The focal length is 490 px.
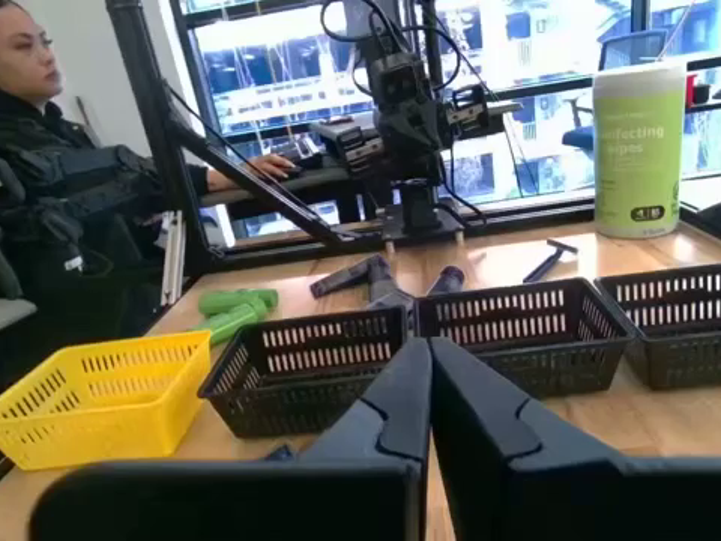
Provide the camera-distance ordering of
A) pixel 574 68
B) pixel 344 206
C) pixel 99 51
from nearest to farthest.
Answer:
pixel 344 206
pixel 99 51
pixel 574 68

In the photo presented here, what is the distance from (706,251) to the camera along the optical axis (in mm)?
544

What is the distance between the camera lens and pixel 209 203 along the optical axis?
819 millimetres

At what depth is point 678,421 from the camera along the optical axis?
0.310 m

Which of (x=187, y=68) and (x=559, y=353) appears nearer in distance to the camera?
(x=559, y=353)

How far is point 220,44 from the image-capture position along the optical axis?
3.427 m

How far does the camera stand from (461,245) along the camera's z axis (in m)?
0.702

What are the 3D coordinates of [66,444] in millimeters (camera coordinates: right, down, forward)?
(-217, 129, 372)

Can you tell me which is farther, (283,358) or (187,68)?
(187,68)

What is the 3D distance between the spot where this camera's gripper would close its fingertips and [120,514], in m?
0.080

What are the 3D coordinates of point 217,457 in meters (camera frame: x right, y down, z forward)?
(-0.106, 0.139, 0.367)

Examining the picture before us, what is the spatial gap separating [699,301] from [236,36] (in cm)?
360.4

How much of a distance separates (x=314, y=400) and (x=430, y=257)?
0.371 m

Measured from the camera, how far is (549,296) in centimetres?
42.1

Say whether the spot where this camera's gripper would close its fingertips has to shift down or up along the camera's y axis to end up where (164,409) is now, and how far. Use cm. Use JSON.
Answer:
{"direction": "down", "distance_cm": 8.1}

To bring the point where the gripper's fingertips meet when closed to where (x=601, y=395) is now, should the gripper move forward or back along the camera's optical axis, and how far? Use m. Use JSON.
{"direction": "forward", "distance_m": 0.241}

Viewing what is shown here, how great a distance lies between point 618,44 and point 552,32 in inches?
17.38

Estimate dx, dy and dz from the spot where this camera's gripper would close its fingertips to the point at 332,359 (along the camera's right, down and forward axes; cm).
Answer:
(-4.1, 6.2, 33.7)

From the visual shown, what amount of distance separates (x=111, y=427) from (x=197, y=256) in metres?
0.435

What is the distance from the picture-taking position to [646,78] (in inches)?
21.40

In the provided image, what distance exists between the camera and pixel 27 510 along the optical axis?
0.353 m

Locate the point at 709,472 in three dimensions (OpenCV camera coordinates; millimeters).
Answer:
(25, 15, 34)

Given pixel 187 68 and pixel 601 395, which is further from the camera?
pixel 187 68

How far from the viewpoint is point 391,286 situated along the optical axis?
1.865 feet

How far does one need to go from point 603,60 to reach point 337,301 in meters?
3.416

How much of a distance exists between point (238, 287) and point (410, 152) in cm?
31.1

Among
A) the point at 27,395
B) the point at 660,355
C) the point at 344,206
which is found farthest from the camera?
the point at 344,206
